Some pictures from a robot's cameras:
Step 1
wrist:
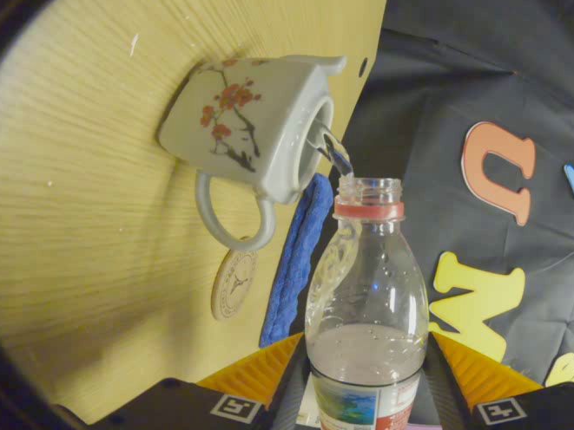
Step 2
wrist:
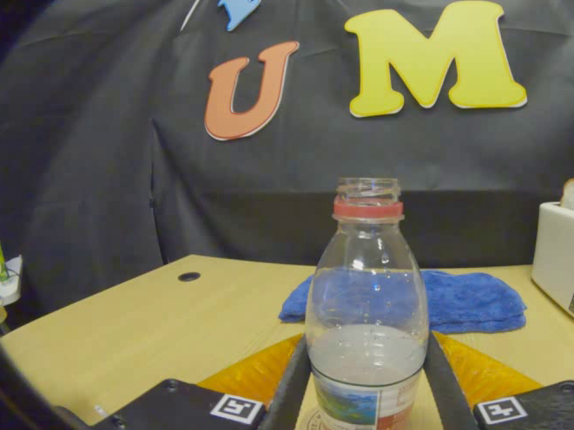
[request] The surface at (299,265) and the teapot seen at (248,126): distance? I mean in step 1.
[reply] The straight-line distance between the surface at (299,265) and the teapot seen at (248,126) is 0.358 m.
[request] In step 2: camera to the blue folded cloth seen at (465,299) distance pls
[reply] By my estimate, the blue folded cloth seen at (465,299) is 0.312 m from the camera.
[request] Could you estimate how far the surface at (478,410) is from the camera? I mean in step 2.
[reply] Looking through the camera, the surface at (478,410) is about 0.050 m away.
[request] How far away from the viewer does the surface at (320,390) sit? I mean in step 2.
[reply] The estimated depth of the surface at (320,390) from the camera is 0.116 m.
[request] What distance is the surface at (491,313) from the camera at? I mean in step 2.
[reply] The surface at (491,313) appears at a camera distance of 0.263 m.
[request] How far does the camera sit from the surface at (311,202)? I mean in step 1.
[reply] The camera is separated from the surface at (311,202) by 0.428 m.
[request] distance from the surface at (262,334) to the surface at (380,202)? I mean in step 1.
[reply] The straight-line distance between the surface at (262,334) and the surface at (380,202) is 0.368 m.
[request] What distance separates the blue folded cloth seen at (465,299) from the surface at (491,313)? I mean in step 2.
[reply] Between the blue folded cloth seen at (465,299) and the surface at (491,313), the distance is 0.051 m.
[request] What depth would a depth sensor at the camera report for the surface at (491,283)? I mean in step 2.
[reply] The photo places the surface at (491,283) at a depth of 0.338 m.
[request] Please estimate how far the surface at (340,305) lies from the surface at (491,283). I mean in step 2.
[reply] A string stretched from the surface at (340,305) to the surface at (491,283) would measure 0.378 m.
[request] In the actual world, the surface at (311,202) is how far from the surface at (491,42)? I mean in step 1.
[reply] From the surface at (311,202) to the surface at (491,42) it is 0.964 m.
